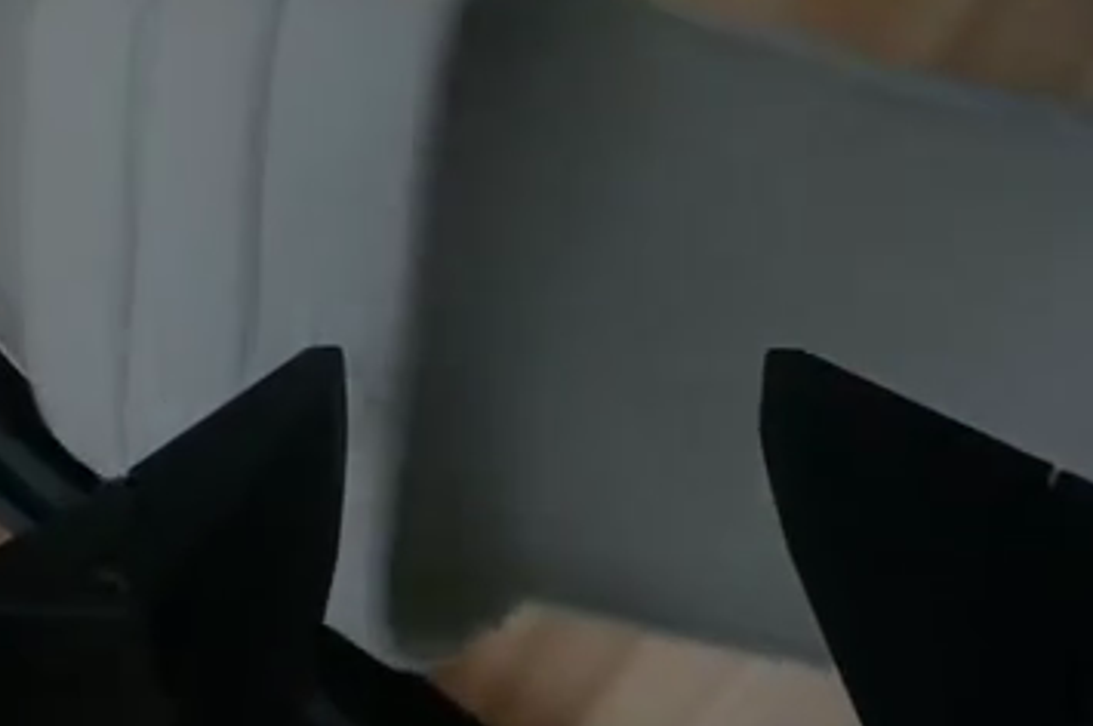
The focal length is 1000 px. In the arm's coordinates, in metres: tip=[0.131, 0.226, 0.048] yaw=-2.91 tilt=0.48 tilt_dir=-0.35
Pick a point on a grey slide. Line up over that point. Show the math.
Grey slide: pixel (272, 136)
Where the gripper would land: (630, 350)
Error right in the picture: about -0.034 m
Error up in the picture: about 0.029 m
Picture right, in the arm's axes = (cos(yaw), sin(yaw)) = (cos(-2.91), sin(-2.91)) = (-0.973, -0.230)
Picture up, in the arm's axes = (-sin(yaw), cos(yaw)) = (0.230, -0.973)
Move = error right * picture right + error up * picture up = -0.034 * (-0.973, -0.230) + 0.029 * (0.230, -0.973) = (0.040, -0.020) m
New position = tip + move = (0.131, 0.226) + (0.040, -0.020) = (0.171, 0.206) m
Length of the move = sqrt(0.040^2 + (-0.020)^2) = 0.045 m
Lined up before moving (within 0.02 m)? 0.045 >= 0.02, so no
